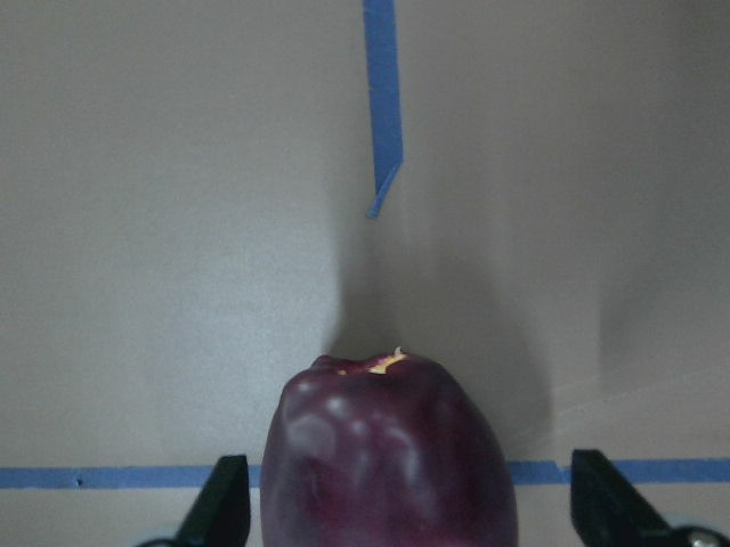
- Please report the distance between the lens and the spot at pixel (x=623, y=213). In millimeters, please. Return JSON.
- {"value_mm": 171}
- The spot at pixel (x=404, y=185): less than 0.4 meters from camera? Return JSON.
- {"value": true}
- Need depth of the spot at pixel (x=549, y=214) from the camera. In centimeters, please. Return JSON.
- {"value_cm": 17.4}
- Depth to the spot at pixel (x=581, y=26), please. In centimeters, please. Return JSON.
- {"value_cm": 16.0}
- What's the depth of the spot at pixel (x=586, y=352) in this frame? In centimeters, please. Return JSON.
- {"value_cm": 18.3}
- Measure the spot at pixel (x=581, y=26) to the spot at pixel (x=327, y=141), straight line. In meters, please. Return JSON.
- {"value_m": 0.085}
